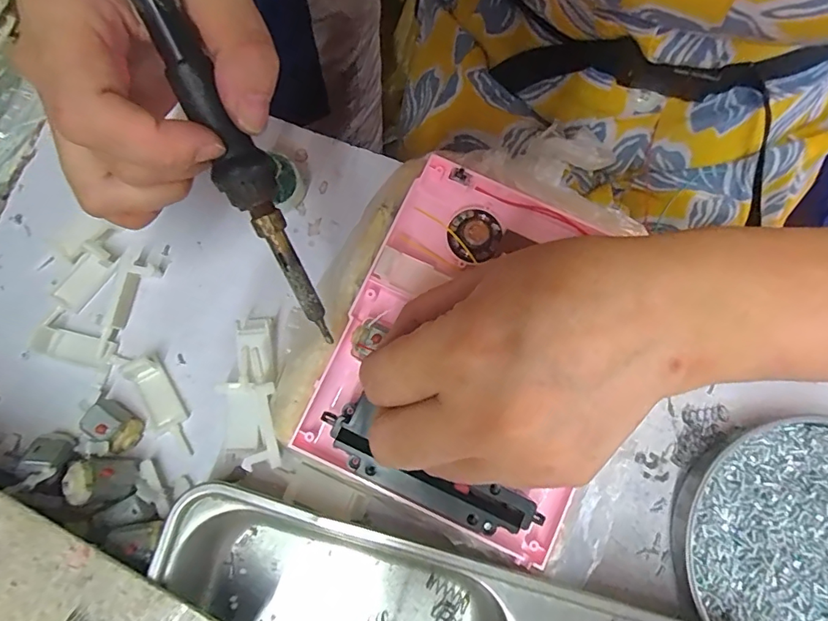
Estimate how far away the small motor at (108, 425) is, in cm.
26.0
